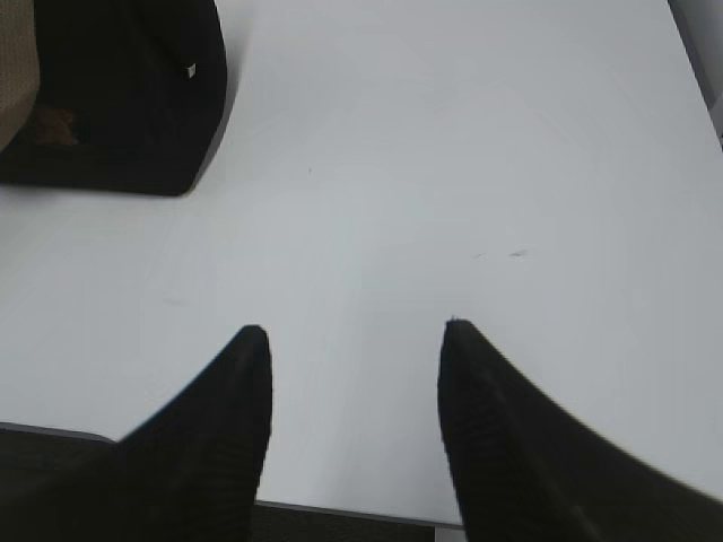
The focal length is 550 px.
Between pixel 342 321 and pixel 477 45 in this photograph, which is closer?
pixel 342 321

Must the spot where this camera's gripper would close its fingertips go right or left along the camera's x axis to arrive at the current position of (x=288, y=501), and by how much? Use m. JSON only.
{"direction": "left", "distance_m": 0.039}

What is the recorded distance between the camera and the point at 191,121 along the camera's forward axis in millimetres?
467

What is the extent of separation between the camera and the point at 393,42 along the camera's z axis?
559 mm

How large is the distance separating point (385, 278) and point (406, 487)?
0.14 metres

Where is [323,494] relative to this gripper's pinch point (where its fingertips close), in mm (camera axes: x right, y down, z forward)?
(-21, 107, 182)

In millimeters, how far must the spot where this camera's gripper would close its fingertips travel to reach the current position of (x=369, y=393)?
223

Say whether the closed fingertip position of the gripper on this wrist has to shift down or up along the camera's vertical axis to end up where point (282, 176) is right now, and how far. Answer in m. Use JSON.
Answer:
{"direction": "up", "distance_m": 0.085}

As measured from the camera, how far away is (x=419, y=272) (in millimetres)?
387

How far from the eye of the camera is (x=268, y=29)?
0.57m

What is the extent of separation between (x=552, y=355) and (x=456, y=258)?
0.301 feet

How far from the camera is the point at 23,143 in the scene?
0.46m

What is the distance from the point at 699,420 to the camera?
0.33 metres

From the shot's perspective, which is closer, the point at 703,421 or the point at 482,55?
the point at 703,421

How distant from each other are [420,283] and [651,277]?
0.521ft

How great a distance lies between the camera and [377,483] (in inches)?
12.06

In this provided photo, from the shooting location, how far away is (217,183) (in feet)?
1.45

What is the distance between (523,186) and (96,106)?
33.2cm

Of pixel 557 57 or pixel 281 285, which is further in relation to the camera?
pixel 557 57

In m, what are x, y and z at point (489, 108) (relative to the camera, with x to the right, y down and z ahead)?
(0.111, -0.125, 0.492)

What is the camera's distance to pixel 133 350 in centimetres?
35.1

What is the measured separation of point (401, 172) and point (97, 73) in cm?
23.4

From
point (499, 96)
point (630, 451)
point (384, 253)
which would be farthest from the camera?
point (499, 96)

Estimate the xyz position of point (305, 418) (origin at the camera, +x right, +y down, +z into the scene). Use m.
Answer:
(-0.034, 0.099, 0.326)

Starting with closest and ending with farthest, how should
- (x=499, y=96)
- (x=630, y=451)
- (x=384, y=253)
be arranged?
(x=630, y=451)
(x=384, y=253)
(x=499, y=96)

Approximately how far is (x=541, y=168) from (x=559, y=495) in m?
0.41

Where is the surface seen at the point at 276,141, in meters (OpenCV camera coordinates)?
(-0.075, -0.093, 0.473)
